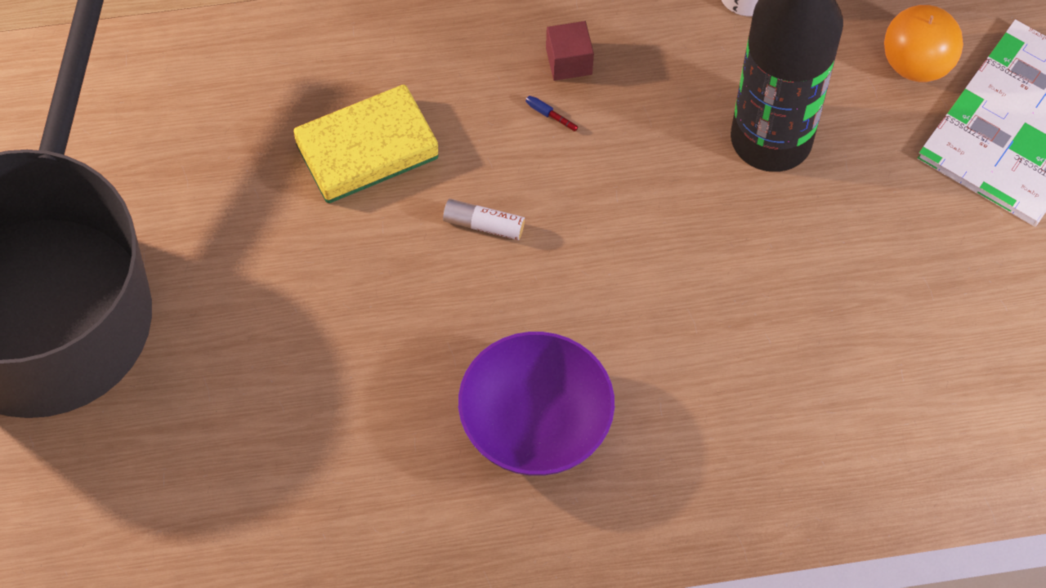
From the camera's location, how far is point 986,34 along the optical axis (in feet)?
6.55

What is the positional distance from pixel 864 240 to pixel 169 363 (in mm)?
621

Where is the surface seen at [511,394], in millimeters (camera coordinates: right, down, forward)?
(-9, 86, 1816)

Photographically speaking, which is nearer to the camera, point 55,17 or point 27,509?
point 27,509

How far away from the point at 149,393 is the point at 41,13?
1.07 metres

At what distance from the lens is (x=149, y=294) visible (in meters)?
1.84

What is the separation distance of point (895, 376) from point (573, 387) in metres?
0.28

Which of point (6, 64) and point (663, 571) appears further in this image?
point (6, 64)

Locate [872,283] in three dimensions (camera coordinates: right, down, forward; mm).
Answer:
(308, -9, 1874)

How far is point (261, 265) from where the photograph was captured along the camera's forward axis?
1874 millimetres

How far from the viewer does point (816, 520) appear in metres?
1.77

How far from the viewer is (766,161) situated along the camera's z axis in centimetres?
191.0

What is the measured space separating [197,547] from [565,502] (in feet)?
1.01

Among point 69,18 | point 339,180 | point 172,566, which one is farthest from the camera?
point 69,18

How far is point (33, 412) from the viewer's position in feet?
5.88

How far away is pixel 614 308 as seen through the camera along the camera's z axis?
1859 millimetres

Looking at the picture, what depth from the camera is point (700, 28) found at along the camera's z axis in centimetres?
199.6

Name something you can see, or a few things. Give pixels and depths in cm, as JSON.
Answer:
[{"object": "cube", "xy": [569, 51], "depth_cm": 193.8}, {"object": "bowl", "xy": [536, 403], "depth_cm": 181.2}]
